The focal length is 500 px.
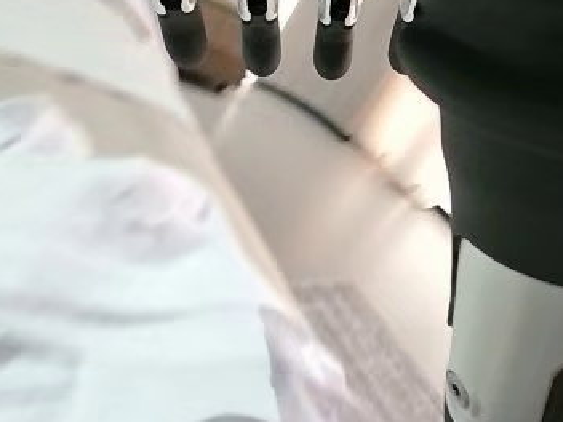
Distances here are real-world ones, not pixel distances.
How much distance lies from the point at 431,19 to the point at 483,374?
0.161 feet

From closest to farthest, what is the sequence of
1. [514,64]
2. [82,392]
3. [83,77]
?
[514,64]
[82,392]
[83,77]

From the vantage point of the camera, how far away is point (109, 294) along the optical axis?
21.4 centimetres

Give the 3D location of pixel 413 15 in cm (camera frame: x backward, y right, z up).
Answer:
(-6.3, 1.7, 2.6)

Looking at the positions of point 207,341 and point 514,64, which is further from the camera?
point 207,341

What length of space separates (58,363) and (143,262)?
0.169 ft

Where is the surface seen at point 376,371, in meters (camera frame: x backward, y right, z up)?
(-1.102, 0.205, -0.345)

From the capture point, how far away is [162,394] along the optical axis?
195mm

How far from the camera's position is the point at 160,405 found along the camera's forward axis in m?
0.192

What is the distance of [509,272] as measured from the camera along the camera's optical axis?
0.062 m

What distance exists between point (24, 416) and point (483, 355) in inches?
6.76

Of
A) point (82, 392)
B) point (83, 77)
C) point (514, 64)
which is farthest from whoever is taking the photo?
point (83, 77)

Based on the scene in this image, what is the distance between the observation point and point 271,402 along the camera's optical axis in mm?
203

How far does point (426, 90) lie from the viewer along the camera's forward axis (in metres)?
0.060

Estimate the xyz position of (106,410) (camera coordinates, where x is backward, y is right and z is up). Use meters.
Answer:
(-0.187, -0.063, -0.072)

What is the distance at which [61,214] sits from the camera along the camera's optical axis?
219 mm

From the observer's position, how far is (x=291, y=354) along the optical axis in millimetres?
239

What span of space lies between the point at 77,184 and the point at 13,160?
3.3 centimetres

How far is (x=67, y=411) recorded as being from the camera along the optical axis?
0.185m

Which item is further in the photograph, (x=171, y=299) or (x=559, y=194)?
(x=171, y=299)

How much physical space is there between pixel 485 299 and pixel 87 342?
17.7 centimetres

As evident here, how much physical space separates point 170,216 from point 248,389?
88 millimetres

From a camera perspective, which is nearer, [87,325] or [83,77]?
[87,325]
